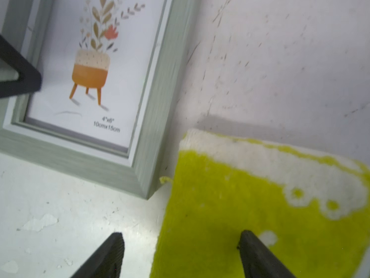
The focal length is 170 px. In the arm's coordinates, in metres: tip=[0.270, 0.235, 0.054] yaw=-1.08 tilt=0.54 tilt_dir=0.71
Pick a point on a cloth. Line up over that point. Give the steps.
Cloth: pixel (240, 206)
Where the gripper would land: (181, 238)
Gap right in the picture: about 0.034 m
Gap up in the picture: about 0.019 m
Picture right, in the arm's axes = (cos(yaw), sin(yaw)) = (cos(-1.08), sin(-1.08)) = (0.471, -0.882)
Picture up, in the arm's axes = (-sin(yaw), cos(yaw)) = (0.882, 0.471)
Move = gap right * picture right + gap up * picture up = 0.034 * (0.471, -0.882) + 0.019 * (0.882, 0.471) = (0.033, -0.021) m
Goal = tip + move = (0.270, 0.235) + (0.033, -0.021) = (0.303, 0.214) m
Distance to move = sqrt(0.033^2 + (-0.021)^2) = 0.039 m
Lined up already (within 0.02 m)? 0.039 >= 0.02, so no
